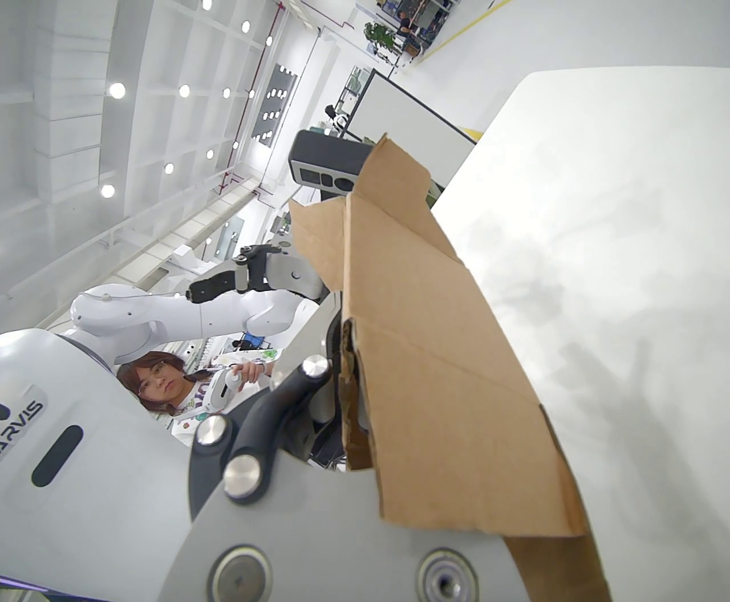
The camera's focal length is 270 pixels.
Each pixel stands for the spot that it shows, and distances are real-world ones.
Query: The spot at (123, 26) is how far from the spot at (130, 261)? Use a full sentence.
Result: The distance of the spot at (130, 261) from the spot at (123, 26) is about 353 cm.
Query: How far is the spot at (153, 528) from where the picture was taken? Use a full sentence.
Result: The spot at (153, 528) is at a depth of 30 cm.
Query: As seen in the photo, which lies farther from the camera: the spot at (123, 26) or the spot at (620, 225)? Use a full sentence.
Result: Between the spot at (620, 225) and the spot at (123, 26), the one that lies farther from the camera is the spot at (123, 26).
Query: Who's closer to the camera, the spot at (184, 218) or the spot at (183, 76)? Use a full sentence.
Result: Of the spot at (184, 218) and the spot at (183, 76), the shallower in depth is the spot at (183, 76).
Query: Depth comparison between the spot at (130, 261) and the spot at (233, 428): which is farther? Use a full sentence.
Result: For the spot at (130, 261) versus the spot at (233, 428), the deeper object is the spot at (130, 261).
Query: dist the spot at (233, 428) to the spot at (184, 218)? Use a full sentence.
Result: The distance of the spot at (233, 428) from the spot at (184, 218) is about 683 cm.
